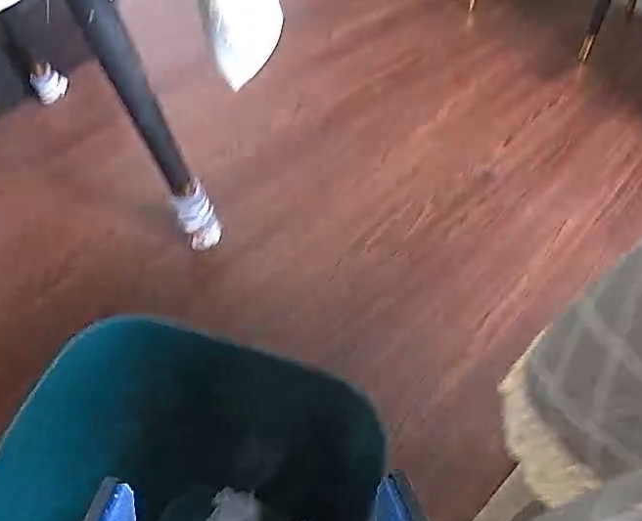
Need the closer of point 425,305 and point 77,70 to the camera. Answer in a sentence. Point 425,305 is in front.
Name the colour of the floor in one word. Brown
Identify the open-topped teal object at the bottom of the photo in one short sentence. It looks like a plastic bin or bucket.
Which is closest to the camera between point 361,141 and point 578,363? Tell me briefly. Should be point 578,363.
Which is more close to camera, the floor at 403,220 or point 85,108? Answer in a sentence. Pretty sure it's the floor at 403,220.
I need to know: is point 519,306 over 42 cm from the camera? Yep.
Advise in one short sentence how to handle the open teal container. Grip it by the rim and keep it upright so that nothing inside spills out.
